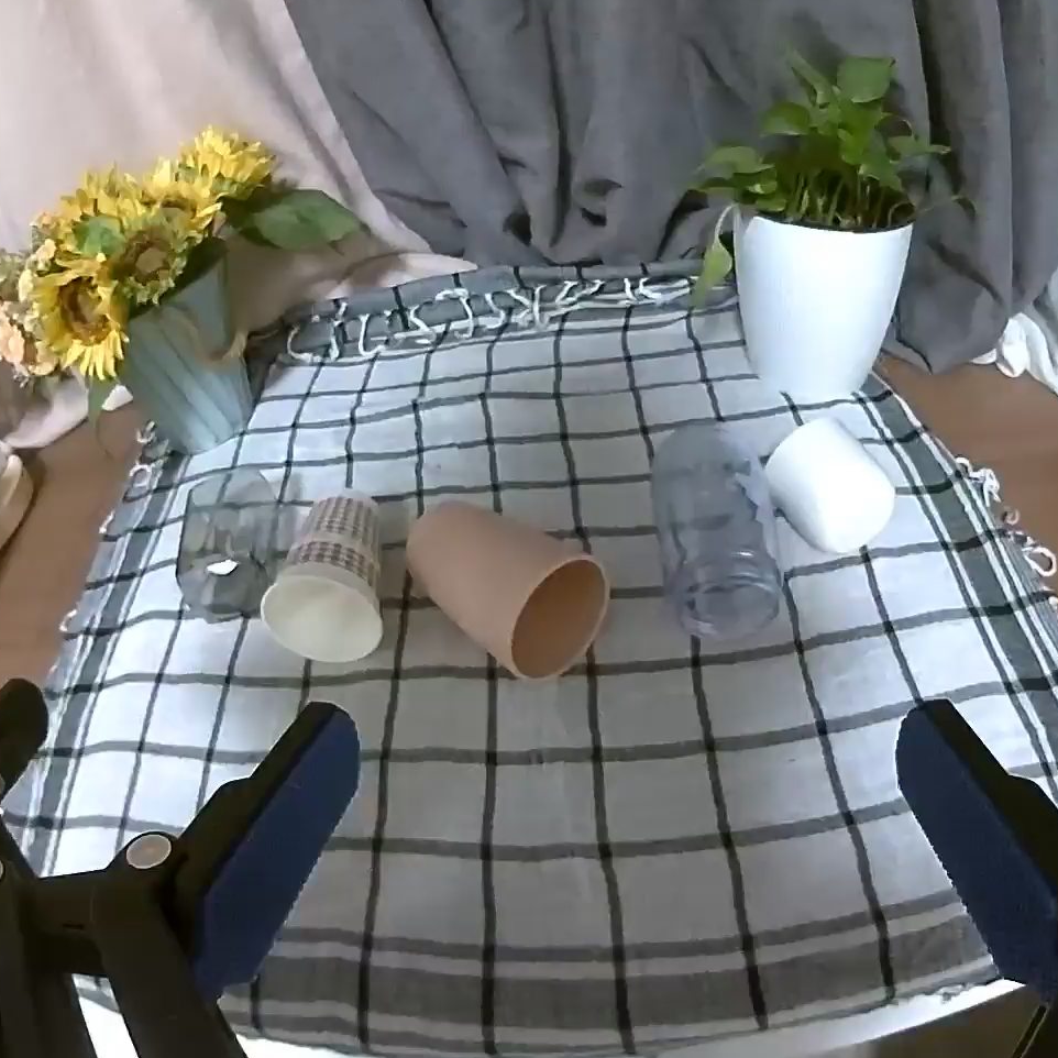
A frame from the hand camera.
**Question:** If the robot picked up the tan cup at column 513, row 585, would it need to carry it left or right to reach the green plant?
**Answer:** right

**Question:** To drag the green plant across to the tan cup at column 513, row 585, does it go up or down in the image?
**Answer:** down

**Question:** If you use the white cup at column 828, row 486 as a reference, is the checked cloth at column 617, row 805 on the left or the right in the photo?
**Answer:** left

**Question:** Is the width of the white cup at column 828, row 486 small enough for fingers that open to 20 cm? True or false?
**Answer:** true

